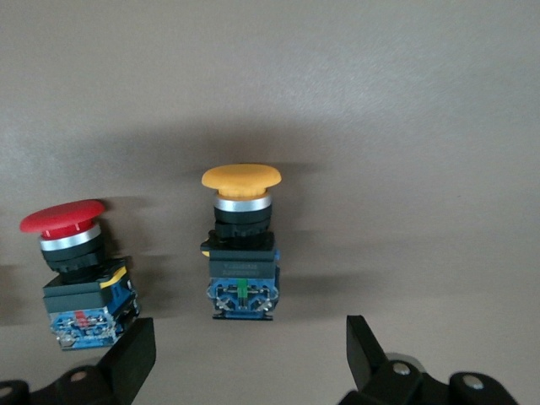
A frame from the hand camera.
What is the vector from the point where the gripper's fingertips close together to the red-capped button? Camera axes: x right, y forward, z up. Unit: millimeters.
-95, 2, 52
